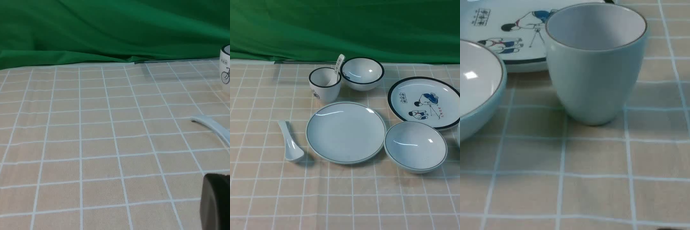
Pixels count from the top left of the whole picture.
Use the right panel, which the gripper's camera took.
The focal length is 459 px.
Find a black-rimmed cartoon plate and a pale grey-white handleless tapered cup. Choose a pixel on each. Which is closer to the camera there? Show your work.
Black-rimmed cartoon plate: pixel (500, 16), depth: about 50.5 cm
Pale grey-white handleless tapered cup: pixel (594, 62), depth: about 31.1 cm
Compare the depths: 31.1 < 50.5
Answer: pale grey-white handleless tapered cup
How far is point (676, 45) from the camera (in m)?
0.458
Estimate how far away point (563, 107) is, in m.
0.388
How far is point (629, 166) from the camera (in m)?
0.333
